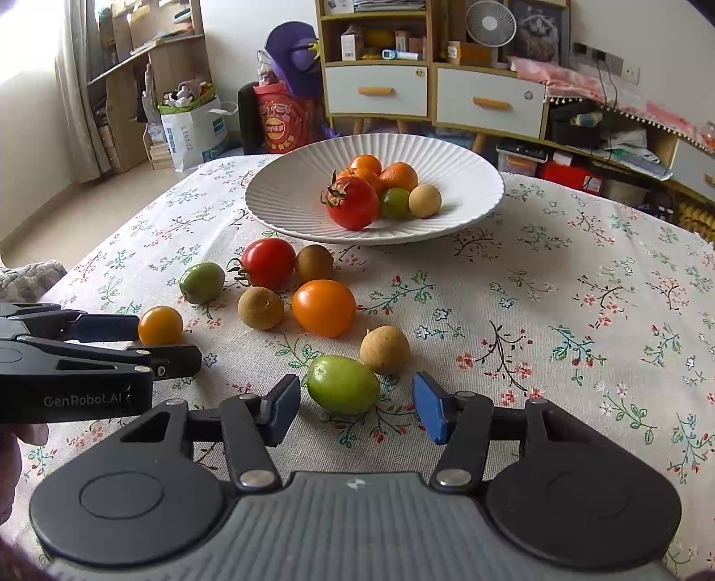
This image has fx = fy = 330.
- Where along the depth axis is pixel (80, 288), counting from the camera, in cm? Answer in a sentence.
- It's 25.2 cm away.
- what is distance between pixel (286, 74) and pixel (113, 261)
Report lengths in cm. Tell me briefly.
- Estimated: 111.2 cm.
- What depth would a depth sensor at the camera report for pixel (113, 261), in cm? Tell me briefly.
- Somewhere near 28.0 cm.
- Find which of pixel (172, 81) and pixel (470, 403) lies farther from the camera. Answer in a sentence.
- Pixel (172, 81) sits farther back.
